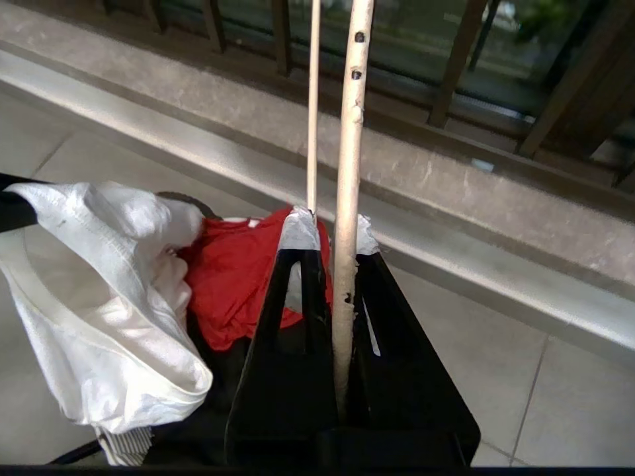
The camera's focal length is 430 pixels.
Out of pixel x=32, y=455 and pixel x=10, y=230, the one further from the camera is pixel x=32, y=455.
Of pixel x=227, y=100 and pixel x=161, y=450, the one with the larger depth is pixel x=227, y=100.
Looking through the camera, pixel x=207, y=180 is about 97 cm away.
